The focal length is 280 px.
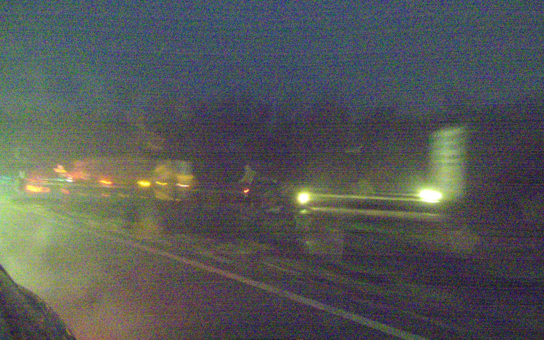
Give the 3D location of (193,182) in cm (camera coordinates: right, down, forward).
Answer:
(-976, 172, 3738)

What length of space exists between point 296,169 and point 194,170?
58.7 ft

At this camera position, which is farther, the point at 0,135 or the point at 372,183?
the point at 0,135

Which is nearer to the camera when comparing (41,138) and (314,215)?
(314,215)

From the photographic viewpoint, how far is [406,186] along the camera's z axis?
151ft

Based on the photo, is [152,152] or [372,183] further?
[152,152]

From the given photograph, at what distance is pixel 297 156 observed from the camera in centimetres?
5533

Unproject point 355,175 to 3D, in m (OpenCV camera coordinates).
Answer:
(13.96, 1.04, 45.09)

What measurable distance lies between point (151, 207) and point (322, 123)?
4456 centimetres

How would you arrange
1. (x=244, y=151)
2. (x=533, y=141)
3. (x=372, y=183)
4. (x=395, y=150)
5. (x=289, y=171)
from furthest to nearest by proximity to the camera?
(x=244, y=151) → (x=395, y=150) → (x=289, y=171) → (x=372, y=183) → (x=533, y=141)

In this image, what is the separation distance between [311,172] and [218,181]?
16965 mm

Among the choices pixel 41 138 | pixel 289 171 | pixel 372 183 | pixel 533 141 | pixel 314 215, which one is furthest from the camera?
pixel 41 138

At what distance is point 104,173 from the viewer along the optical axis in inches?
1528

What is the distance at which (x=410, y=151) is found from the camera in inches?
2035

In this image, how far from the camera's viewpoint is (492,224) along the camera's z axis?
19.5 ft

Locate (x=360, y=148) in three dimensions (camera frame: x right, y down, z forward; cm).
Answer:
(1701, -367, 5172)

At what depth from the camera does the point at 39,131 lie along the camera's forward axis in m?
66.5

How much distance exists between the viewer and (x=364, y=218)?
14368 mm

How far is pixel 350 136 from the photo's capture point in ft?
164

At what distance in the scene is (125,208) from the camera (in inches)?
626

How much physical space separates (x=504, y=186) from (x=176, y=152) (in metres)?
69.9

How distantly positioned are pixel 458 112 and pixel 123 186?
32.0 m

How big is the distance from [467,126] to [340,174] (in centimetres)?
3455
